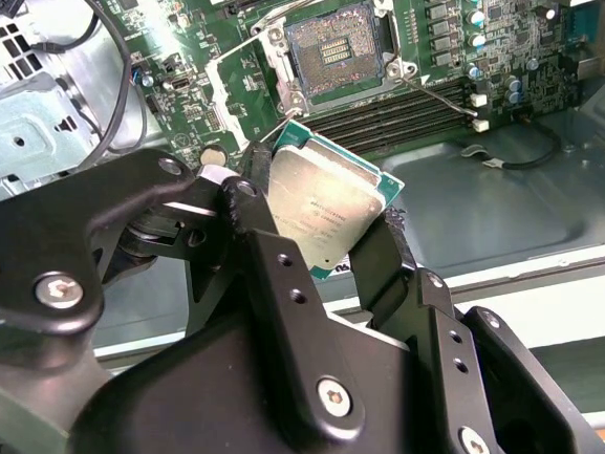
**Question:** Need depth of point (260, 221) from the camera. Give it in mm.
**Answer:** 104mm

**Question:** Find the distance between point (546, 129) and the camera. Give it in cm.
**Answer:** 29.7cm

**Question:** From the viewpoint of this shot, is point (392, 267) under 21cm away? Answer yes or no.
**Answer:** Yes

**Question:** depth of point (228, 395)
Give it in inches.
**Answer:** 2.5in

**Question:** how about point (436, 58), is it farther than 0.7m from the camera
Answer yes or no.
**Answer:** No

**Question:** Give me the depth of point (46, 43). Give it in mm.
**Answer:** 285mm

